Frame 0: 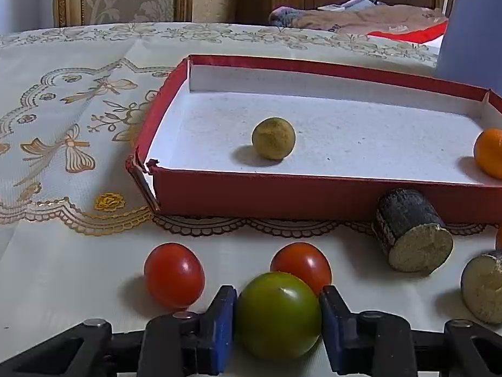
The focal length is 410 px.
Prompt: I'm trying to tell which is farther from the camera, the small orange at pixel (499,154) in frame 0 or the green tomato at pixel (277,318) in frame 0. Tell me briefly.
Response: The small orange, by depth.

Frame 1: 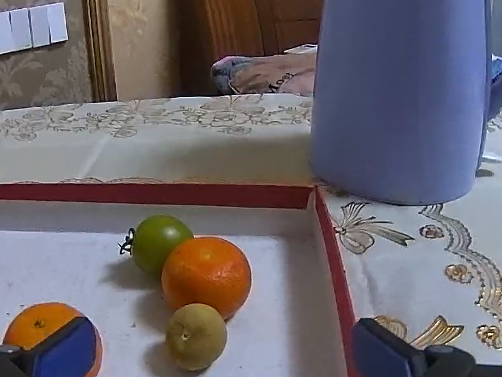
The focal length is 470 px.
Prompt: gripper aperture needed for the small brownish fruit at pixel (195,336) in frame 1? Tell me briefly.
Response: 2.6 cm, roughly.

